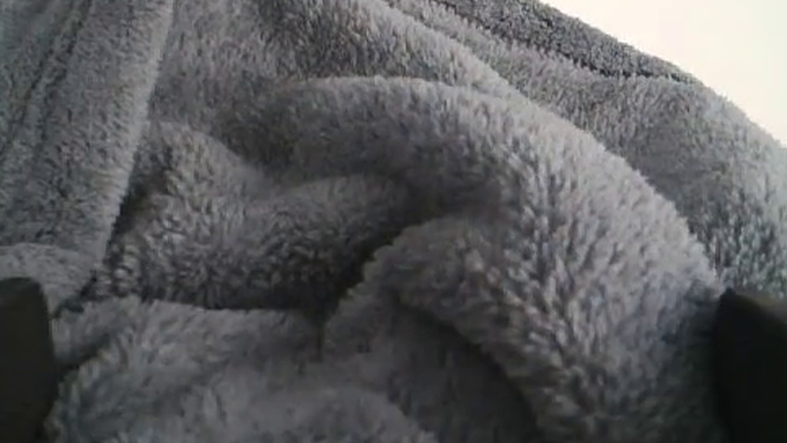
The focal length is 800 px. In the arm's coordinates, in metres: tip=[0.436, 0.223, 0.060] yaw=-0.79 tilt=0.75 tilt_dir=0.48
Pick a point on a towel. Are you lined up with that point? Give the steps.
Towel: pixel (388, 207)
Going straight down, the gripper lands at: (380, 382)
Offset right in the image ≈ 0.009 m
Offset up in the image ≈ 0.035 m
Image right, in the arm's axes = (cos(yaw), sin(yaw)) = (cos(-0.79), sin(-0.79)) = (0.704, -0.710)
Image up, in the arm's axes = (-sin(yaw), cos(yaw)) = (0.710, 0.704)
Move = offset right × image right + offset up × image up = 0.009 × (0.704, -0.710) + 0.035 × (0.710, 0.704) = (0.031, 0.018) m
New position = tip + move = (0.436, 0.223) + (0.031, 0.018) = (0.467, 0.241) m
Distance to move = √(0.031² + 0.018²) = 0.036 m
Lined up (within 0.02 m)? 0.036 ≥ 0.02, so no
